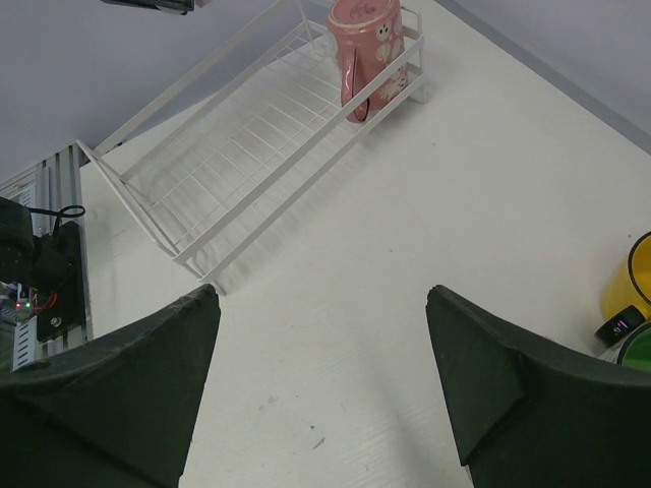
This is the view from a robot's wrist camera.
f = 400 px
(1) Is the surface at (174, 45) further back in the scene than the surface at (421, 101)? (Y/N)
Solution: Y
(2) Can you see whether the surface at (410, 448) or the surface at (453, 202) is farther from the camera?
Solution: The surface at (453, 202)
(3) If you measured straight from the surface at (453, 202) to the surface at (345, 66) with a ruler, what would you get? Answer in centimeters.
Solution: 20.6 cm
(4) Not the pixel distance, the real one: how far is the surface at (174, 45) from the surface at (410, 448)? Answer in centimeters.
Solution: 73.6 cm
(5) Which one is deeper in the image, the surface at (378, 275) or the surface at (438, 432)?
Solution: The surface at (378, 275)
